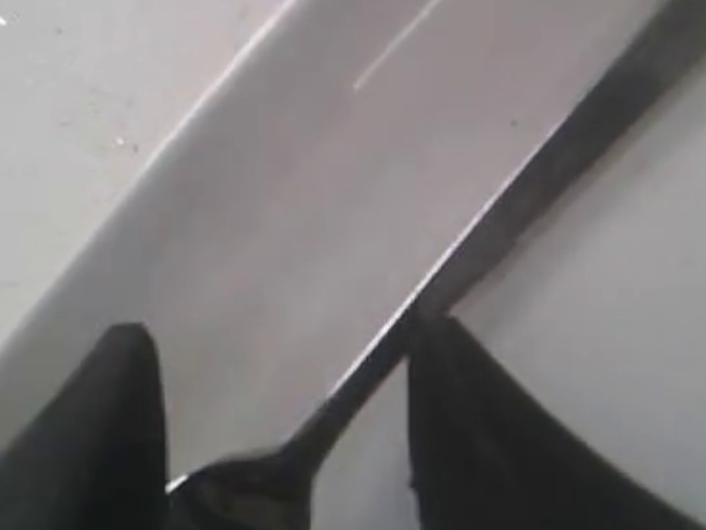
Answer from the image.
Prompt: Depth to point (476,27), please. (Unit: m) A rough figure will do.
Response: around 0.16 m

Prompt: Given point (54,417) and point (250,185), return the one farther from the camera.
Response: point (250,185)

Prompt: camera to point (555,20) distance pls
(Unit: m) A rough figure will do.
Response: around 0.16 m

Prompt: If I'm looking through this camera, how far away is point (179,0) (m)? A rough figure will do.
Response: around 0.17 m

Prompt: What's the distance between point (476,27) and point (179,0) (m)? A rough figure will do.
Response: around 0.05 m

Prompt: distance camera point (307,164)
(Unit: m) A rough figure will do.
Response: around 0.16 m

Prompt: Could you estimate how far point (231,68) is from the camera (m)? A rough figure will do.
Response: around 0.17 m

